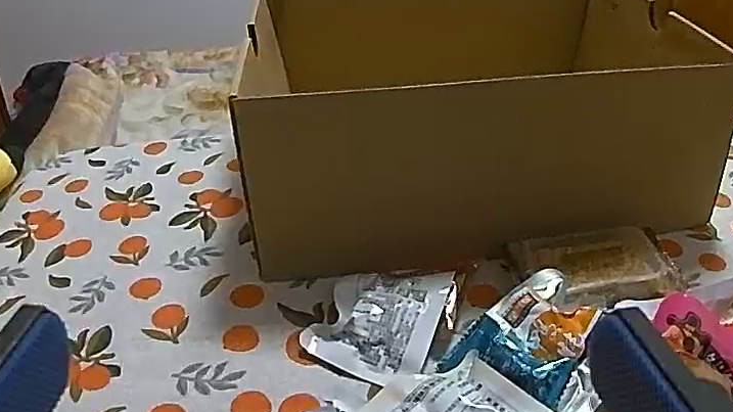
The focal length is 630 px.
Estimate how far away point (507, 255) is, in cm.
35.7
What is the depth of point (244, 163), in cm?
32.9
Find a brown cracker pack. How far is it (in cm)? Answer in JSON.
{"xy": [593, 256], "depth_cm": 33.4}
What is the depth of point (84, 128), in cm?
103.7
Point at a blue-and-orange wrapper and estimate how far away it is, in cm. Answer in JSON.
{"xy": [527, 353], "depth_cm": 28.0}
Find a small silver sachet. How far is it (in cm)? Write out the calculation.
Pixel: (383, 317)
Edge pixels: (302, 330), (439, 328)
Span in pixels = sqrt((439 - 302)^2 + (330 - 328)^2) = 137 px
True span: about 7.1 cm
Depth = focal length * true span / span in pixels = 630 * 7.1 / 137 = 32.6 cm
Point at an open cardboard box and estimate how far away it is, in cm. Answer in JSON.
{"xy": [486, 128], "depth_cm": 32.3}
